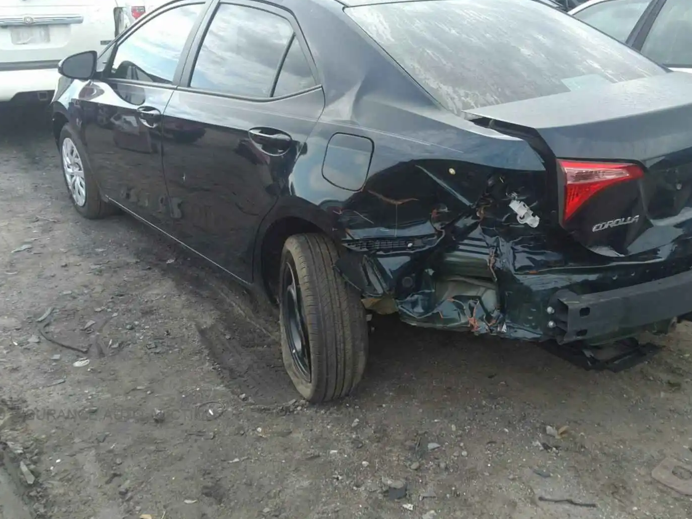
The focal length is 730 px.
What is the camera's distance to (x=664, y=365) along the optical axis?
3293 mm

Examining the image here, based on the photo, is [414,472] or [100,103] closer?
[414,472]

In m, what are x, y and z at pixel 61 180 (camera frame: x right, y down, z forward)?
(-2.49, -0.70, 6.50)

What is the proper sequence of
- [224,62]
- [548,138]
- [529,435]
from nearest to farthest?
[548,138], [529,435], [224,62]

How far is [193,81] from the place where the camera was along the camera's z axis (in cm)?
369

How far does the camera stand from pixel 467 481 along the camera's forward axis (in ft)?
8.69

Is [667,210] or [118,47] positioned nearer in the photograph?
[667,210]

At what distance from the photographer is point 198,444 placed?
116 inches

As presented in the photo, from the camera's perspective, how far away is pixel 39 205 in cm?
586

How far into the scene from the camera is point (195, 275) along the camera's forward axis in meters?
4.54

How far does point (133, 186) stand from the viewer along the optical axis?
443cm

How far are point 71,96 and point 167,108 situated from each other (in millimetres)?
1667

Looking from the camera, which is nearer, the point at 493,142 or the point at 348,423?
the point at 493,142

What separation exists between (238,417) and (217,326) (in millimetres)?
880

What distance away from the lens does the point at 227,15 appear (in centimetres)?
363

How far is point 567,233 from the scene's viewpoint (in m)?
2.39

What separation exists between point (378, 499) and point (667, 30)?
400 centimetres

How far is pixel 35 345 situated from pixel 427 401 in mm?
2011

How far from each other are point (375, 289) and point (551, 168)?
2.53 feet

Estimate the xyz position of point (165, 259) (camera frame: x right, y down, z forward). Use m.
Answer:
(-1.16, 0.00, 4.79)

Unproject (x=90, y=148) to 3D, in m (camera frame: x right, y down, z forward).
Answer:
(-1.68, -0.73, 4.87)

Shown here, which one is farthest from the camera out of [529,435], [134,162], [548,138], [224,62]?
[134,162]

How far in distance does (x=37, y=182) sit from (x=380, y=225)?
477 cm
